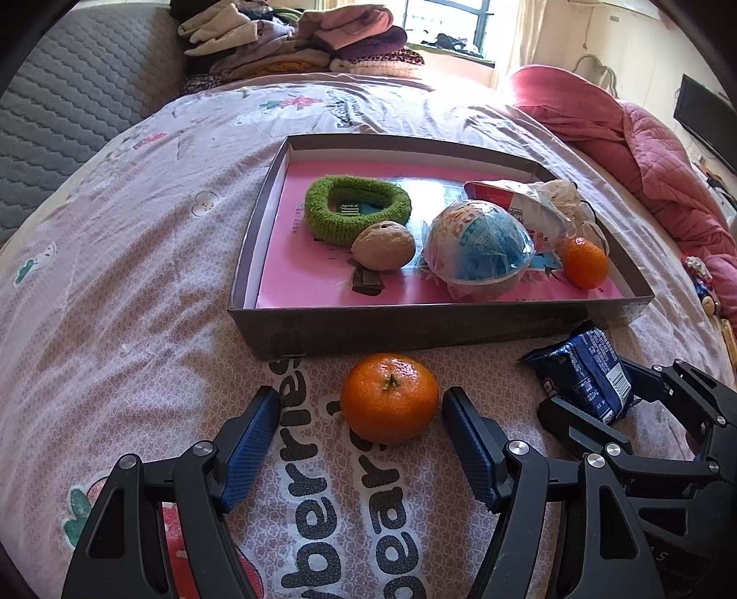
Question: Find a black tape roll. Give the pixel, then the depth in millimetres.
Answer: black tape roll not found

Question: Do you see a walnut anywhere? (yes/no)
Answer: yes

Question: I'd like to know the distance between point [343, 348] and point [253, 532]. No need to be exact.
Answer: roughly 92 mm

Question: Depth estimate for the tangerine @ [389, 398], please. No need to be exact.
Answer: roughly 99 mm

Question: Depth to the shallow grey tray @ [414, 327], please. No need to be exact.
Answer: roughly 124 mm

